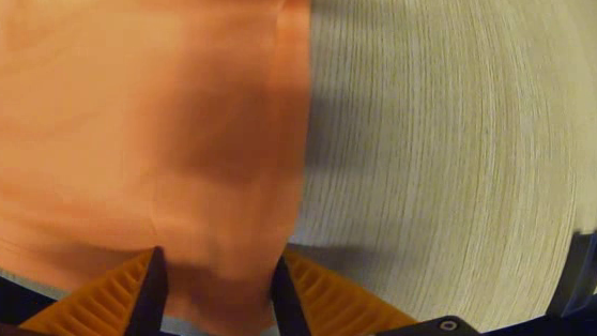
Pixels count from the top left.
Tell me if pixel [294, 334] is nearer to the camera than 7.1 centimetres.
no
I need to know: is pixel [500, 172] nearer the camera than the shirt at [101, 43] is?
no
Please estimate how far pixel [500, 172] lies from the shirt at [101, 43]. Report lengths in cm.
22.3 centimetres
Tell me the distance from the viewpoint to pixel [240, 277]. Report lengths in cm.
13.4 centimetres
